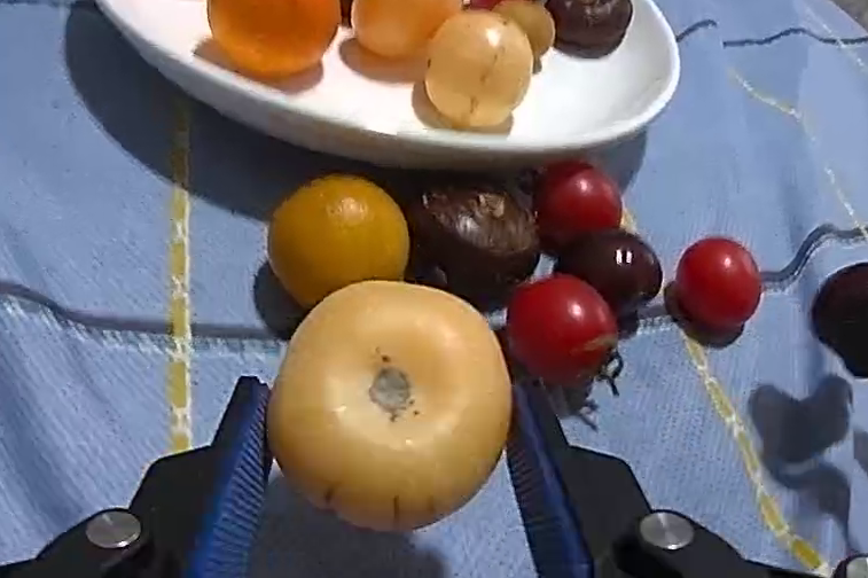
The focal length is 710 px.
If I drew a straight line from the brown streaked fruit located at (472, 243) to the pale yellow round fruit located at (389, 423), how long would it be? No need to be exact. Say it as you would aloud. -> ninety-six millimetres
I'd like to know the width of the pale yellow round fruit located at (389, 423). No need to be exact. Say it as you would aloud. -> thirty-nine millimetres
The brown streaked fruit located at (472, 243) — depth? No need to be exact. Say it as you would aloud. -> one hundred ninety-five millimetres
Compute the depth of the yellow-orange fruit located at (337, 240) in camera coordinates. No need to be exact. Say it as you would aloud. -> one hundred seventy-two millimetres
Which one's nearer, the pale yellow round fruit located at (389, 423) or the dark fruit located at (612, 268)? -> the pale yellow round fruit
